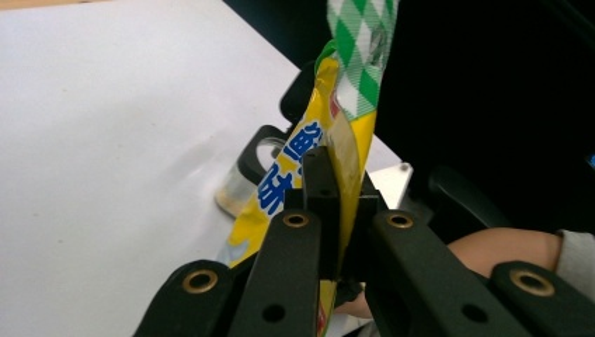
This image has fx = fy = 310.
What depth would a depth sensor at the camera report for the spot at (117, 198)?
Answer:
0.279 m.
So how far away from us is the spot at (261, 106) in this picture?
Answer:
0.470 m.
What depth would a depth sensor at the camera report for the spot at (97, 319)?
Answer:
0.223 m.
